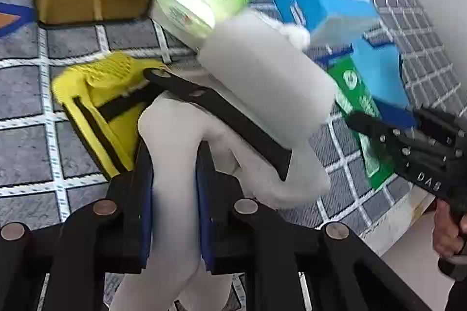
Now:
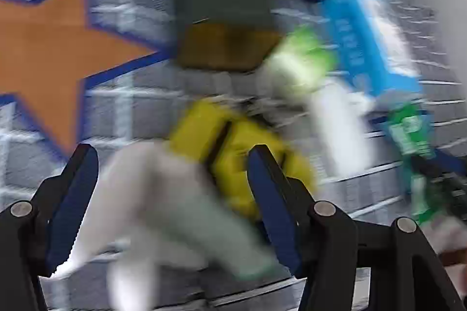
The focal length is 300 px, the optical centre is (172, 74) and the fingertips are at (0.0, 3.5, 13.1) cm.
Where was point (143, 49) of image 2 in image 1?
[7, 16]
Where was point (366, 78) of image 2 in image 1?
[299, 8]
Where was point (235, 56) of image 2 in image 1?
[111, 1]
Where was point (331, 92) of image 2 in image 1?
[247, 29]
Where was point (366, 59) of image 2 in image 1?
out of view
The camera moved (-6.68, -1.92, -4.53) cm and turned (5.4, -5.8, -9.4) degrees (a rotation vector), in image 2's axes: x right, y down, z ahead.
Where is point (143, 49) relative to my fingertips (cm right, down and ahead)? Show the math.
In image 1: (7, 16)
Lens distortion: too large to triangulate
Depth ≈ 24.5 cm
Right of the camera = (x - centre x) × depth / focal length = (143 - 172) × 24.5 / 300 = -2.4 cm
Down from the camera = (y - centre y) × depth / focal length = (49 - 74) × 24.5 / 300 = -2.0 cm
From the fingertips = (right, down, depth) - fingertips = (-2.4, -2.0, 24.5) - (0.0, 3.5, 13.1) = (-2.4, -5.5, 11.4) cm
Between the fingers? no
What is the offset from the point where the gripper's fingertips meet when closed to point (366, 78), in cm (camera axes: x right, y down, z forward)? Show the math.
In image 1: (299, 8)
Lens distortion: too large to triangulate
Depth ≈ 27.5 cm
Right of the camera ≈ 20.9 cm
Down from the camera ≈ 0.5 cm
From the fingertips = (right, down, depth) - fingertips = (20.9, 0.5, 27.5) - (0.0, 3.5, 13.1) = (20.9, -3.0, 14.4) cm
Between the fingers? no
